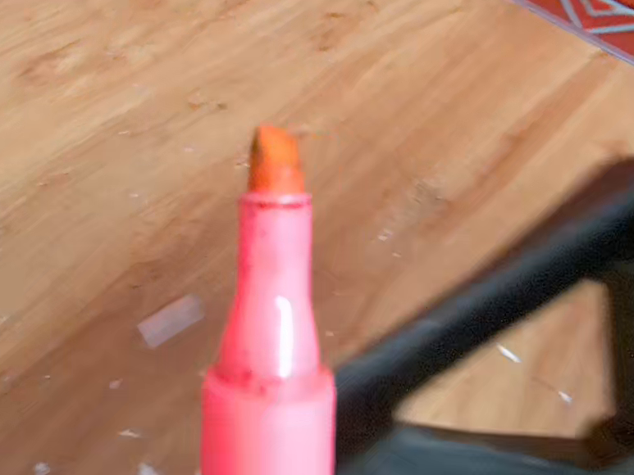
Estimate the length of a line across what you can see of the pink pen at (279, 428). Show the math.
True size ≈ 1.4 cm
Edge pixels: (201, 426), (334, 430)
Size in the image = √((334 − 201)² + (430 − 426)²) = 133 px
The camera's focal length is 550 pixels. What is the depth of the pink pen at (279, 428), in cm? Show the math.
Depth = focal length × true size ÷ size in the image = 550 × 1.4 ÷ 133 = 5.8 cm
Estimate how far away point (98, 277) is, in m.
0.330
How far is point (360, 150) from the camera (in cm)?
39.5
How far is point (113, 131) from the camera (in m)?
0.396
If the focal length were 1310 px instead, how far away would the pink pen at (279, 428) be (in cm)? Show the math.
Depth = focal length × true size ÷ size in the image = 1310 × 1.4 ÷ 133 = 13.8 cm
